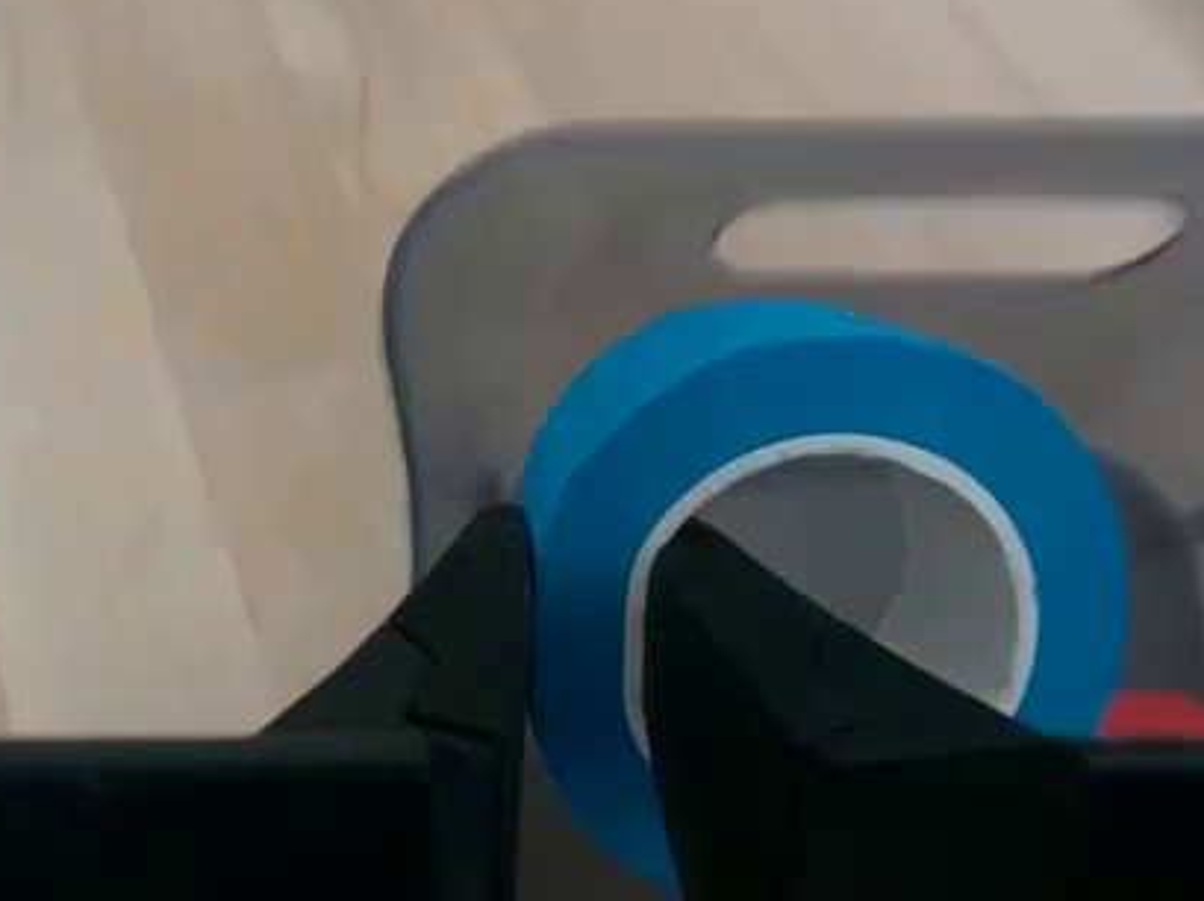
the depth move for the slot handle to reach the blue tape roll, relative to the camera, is closer
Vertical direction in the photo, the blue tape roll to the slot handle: up.
